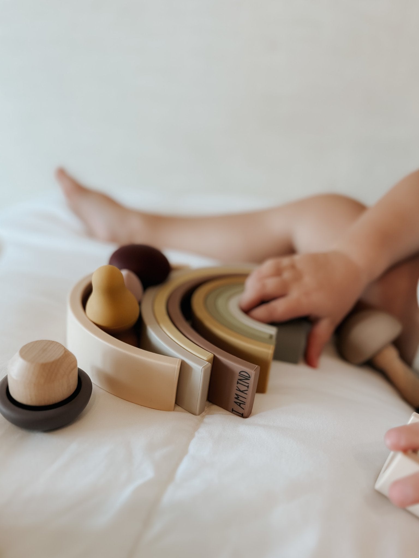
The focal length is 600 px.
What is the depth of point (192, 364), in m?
0.398
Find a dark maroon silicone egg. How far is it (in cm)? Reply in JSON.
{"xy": [142, 263], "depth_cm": 50.0}
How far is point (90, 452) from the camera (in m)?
0.367
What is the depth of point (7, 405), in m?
0.368
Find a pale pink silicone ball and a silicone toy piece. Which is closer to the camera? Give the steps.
Pale pink silicone ball: at (133, 283), depth ≈ 47.7 cm
Silicone toy piece: at (119, 358), depth ≈ 40.4 cm
Depths: 40.4 < 47.7
Answer: silicone toy piece
